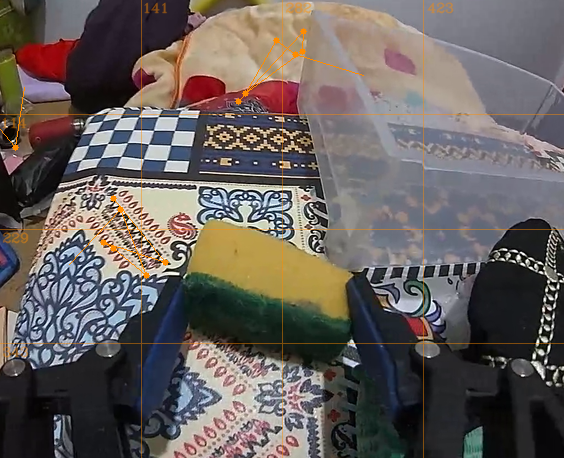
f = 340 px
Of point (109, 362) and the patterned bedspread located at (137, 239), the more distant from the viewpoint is the patterned bedspread located at (137, 239).
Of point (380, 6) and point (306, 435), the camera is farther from point (380, 6).
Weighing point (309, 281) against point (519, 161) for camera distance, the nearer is point (309, 281).
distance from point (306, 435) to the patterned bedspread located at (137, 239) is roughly 11.9 cm
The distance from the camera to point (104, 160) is 18.7 cm.
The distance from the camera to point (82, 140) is 20.2 cm.
